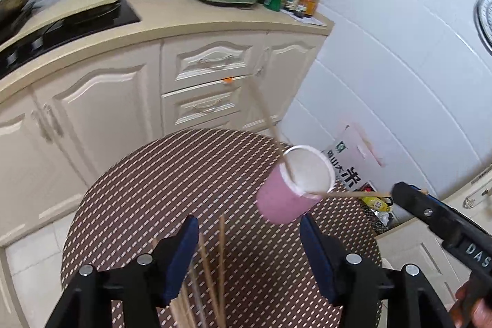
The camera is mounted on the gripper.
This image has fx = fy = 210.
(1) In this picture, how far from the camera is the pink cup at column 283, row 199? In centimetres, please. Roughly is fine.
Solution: 27 centimetres.
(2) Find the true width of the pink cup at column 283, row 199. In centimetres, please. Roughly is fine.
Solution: 7 centimetres.
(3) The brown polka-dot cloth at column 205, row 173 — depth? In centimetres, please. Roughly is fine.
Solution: 34 centimetres.
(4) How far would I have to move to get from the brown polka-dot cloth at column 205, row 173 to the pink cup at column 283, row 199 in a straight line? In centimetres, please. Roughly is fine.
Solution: 14 centimetres.
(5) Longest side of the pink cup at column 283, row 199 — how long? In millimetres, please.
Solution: 130 millimetres.
